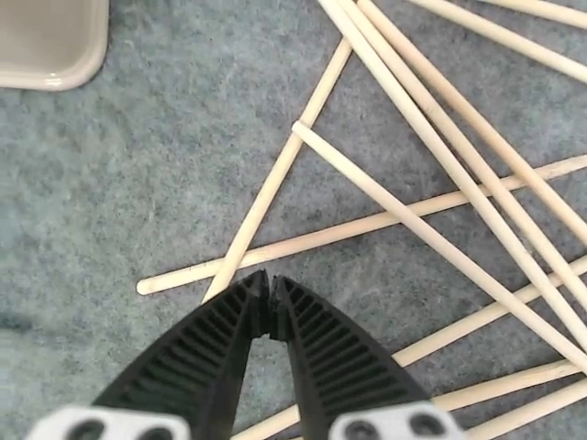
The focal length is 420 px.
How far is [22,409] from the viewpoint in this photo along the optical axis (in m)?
0.149

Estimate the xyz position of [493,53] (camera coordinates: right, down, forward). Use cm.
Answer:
(8.6, -6.8, 17.6)

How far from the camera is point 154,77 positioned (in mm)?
166

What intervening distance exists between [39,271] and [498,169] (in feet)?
0.599

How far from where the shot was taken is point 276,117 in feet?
0.548

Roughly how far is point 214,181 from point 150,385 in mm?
94

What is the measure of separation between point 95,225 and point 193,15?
92 millimetres

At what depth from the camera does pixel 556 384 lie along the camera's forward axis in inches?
6.31

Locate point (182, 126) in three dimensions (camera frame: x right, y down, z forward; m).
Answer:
(-0.042, -0.035, 0.164)

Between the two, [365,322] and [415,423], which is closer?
[415,423]

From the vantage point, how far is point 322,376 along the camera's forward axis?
87mm

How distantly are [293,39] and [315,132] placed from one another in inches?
1.55

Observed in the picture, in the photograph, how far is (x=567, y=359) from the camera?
16.1 centimetres

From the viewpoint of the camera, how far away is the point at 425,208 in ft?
0.534

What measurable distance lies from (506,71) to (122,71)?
0.517 ft

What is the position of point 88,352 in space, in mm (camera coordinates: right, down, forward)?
(-73, 50, 153)

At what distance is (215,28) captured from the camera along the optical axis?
170 millimetres

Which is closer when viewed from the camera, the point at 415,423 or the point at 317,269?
the point at 415,423

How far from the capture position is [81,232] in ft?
0.517

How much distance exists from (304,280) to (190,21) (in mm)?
114
